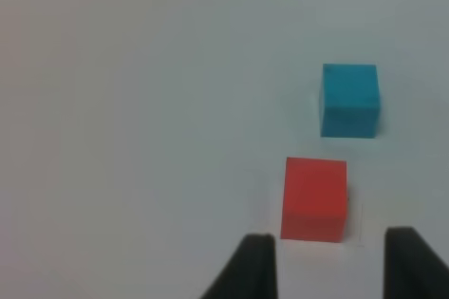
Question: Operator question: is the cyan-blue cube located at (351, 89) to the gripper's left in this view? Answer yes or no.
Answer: No

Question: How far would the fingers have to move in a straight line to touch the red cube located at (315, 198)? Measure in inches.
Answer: Around 9.6 inches to the red cube located at (315, 198).

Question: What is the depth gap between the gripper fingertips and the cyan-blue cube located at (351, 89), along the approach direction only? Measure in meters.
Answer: I'd say 0.290 meters.

